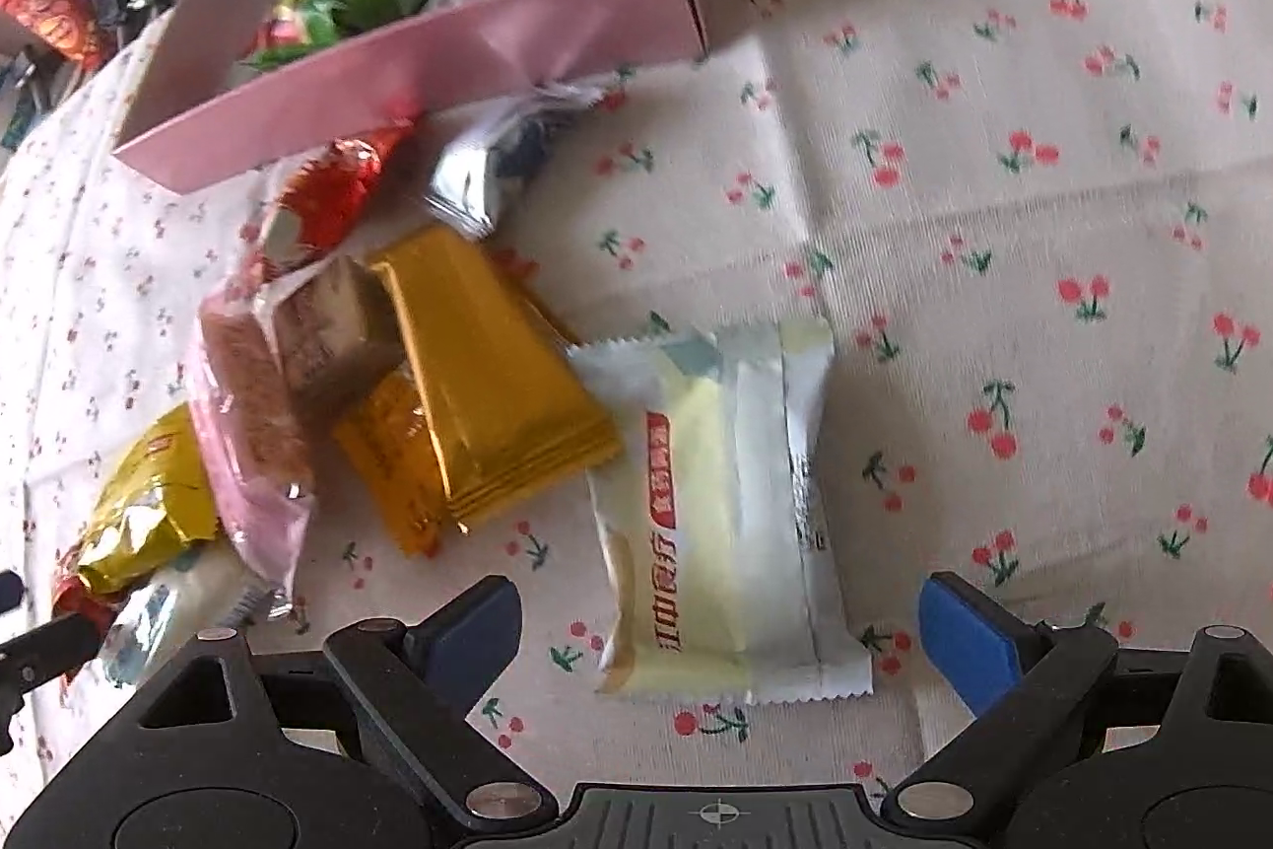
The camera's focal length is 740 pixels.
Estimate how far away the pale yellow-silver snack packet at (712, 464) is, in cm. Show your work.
Actual span ≈ 8.5 cm
Edge pixels: (699, 334), (737, 700)
Apparent span = √((737 - 699)² + (700 - 334)²) = 368 px
Distance from the camera = focal length · actual span / apparent span = 740 · 8.5 / 368 = 17.1 cm
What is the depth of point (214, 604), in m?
0.18
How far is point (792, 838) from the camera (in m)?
0.05
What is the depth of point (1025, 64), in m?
0.19
